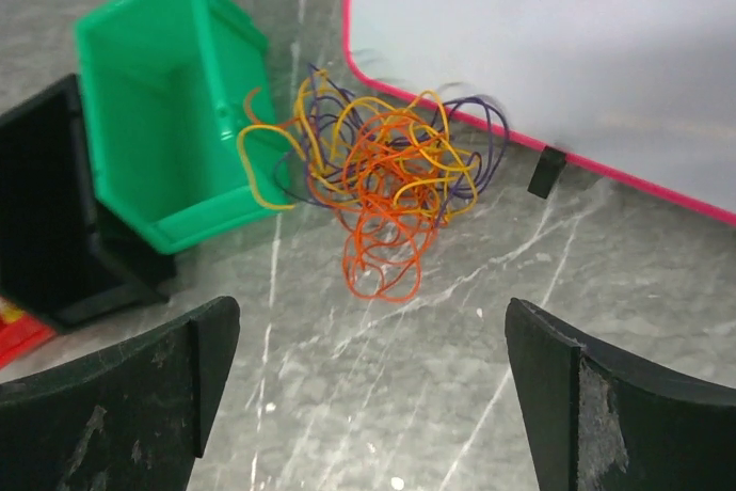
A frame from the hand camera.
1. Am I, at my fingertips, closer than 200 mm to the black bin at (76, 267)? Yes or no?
No
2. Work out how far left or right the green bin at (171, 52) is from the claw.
Something like 178 mm left.
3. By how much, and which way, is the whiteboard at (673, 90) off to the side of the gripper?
144 mm right to line up with the whiteboard at (673, 90).
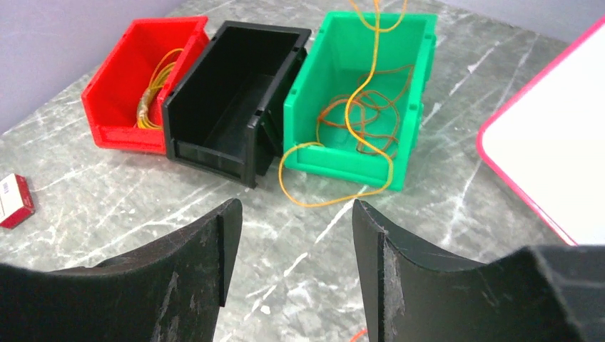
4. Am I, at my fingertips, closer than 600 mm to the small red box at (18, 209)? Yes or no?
Yes
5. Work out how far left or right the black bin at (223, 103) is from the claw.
Something like 106 mm left.
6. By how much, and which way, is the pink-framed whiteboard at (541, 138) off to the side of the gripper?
207 mm right to line up with the pink-framed whiteboard at (541, 138).
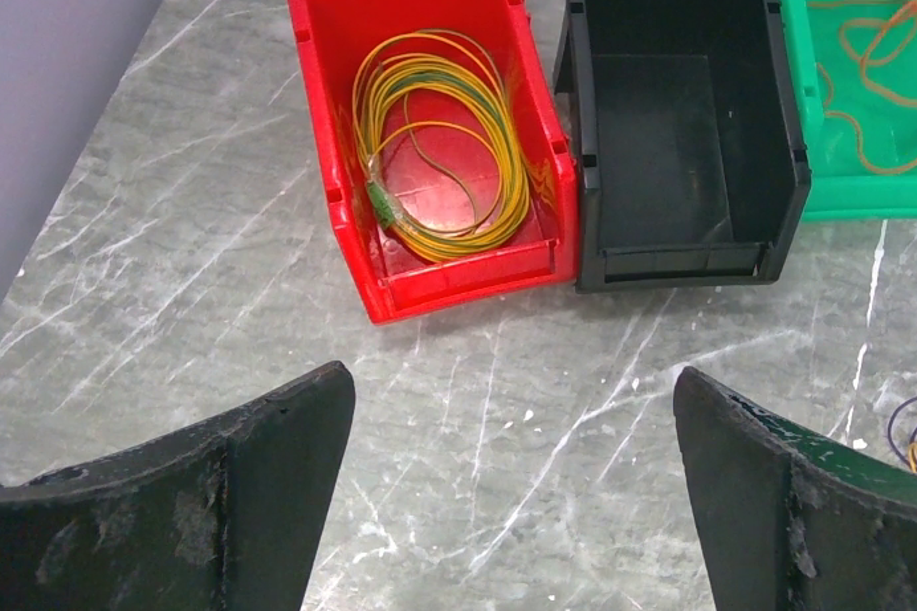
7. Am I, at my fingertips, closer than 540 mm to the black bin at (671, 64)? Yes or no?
Yes
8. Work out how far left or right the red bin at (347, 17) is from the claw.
Something like 100 mm left.
